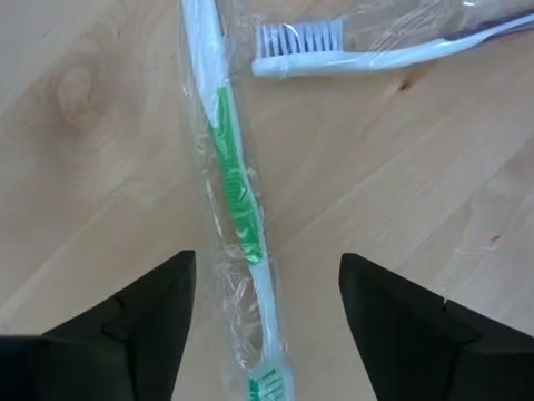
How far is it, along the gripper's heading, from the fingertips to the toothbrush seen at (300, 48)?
roughly 0.045 m
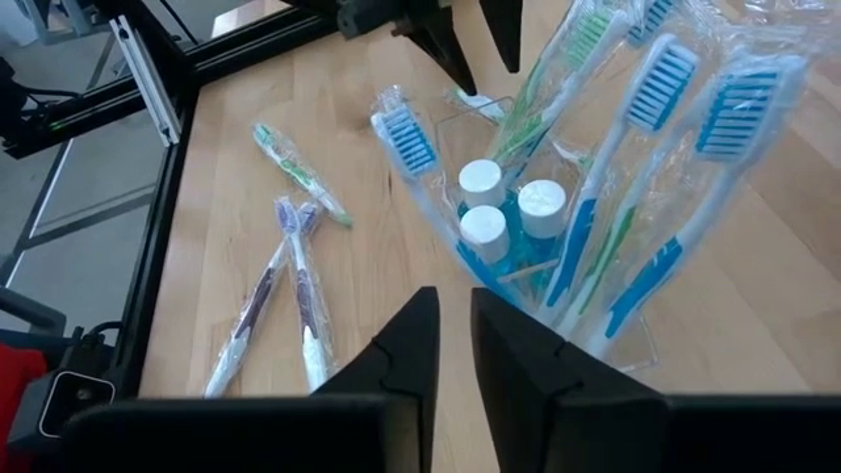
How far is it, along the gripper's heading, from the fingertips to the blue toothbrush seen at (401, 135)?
roughly 0.068 m
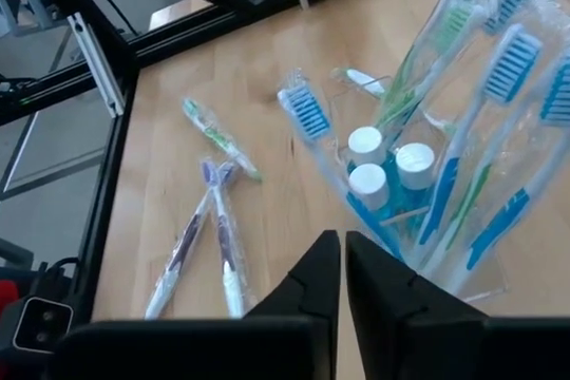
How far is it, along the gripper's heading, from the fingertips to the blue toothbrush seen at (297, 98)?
roughly 0.069 m
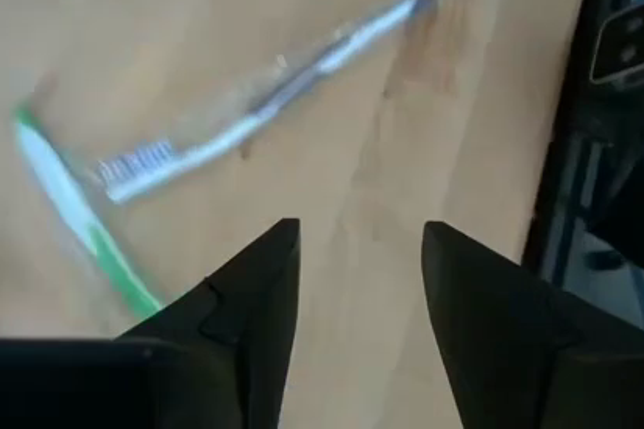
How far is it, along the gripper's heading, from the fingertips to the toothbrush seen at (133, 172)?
roughly 0.105 m
